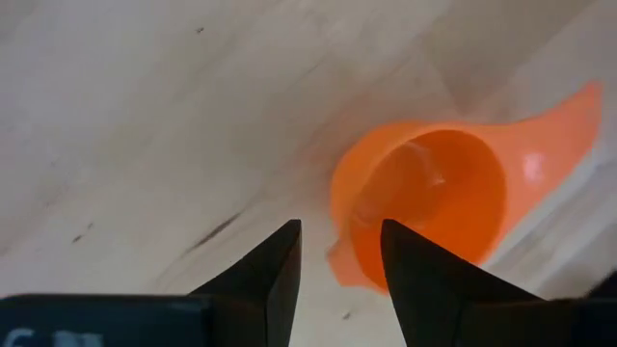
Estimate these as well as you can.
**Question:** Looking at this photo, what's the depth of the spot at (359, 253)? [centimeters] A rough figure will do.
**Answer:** Approx. 13 cm.

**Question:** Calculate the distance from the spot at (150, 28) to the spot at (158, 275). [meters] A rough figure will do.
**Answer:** Approx. 0.10 m.

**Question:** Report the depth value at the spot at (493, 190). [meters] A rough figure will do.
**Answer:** Approx. 0.13 m.

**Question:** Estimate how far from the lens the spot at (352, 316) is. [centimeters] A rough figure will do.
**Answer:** Approx. 18 cm.

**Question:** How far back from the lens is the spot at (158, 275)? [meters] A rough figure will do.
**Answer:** Approx. 0.14 m.

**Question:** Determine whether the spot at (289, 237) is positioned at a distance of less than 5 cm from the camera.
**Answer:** No.

